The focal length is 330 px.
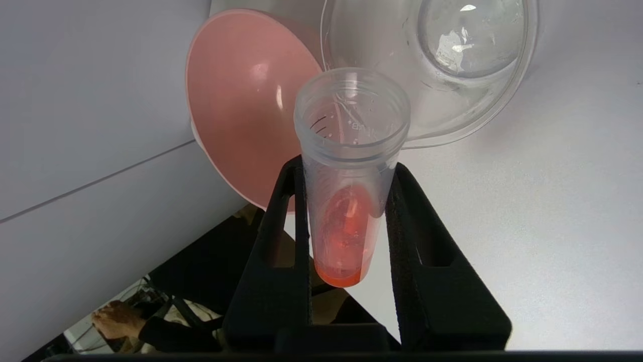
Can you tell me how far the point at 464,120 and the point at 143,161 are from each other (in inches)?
13.76

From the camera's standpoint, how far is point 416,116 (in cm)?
24.8

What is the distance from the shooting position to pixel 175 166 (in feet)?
1.47

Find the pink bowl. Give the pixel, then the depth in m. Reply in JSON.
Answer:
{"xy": [241, 110], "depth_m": 0.293}

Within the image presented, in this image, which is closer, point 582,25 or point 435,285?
point 435,285

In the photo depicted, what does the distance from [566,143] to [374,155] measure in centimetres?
17.2

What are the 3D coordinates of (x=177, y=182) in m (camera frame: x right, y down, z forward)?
(-0.210, 0.005, 0.483)

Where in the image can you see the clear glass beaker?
[451,76]

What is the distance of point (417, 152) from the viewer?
26.0cm

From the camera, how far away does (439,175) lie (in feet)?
0.84

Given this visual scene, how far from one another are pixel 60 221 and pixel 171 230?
0.24 metres

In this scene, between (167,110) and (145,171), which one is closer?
(167,110)

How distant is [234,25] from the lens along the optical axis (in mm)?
220

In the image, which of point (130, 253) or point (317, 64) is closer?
point (317, 64)

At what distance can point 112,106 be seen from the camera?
0.977 feet

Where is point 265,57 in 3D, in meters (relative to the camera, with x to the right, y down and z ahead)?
(-0.044, -0.101, 0.270)

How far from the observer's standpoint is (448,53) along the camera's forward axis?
21.3cm

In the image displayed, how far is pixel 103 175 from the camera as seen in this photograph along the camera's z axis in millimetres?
347
